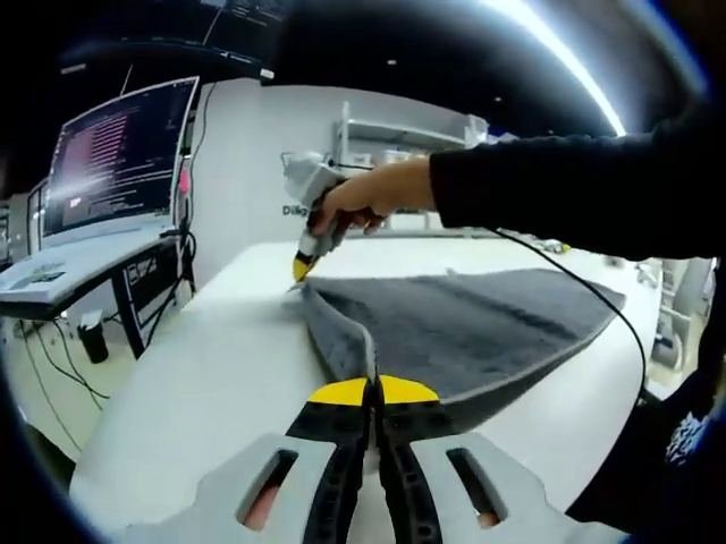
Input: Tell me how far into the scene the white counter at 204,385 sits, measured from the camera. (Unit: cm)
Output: approx. 15.9cm
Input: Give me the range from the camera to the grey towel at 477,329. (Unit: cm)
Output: approx. 25.1cm
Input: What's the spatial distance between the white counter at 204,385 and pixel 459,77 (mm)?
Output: approx. 3471mm
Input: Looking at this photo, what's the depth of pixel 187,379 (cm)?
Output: approx. 16.1cm
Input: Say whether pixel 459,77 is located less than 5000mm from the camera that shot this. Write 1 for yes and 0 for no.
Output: 1
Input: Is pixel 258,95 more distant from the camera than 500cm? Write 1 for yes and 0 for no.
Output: 0
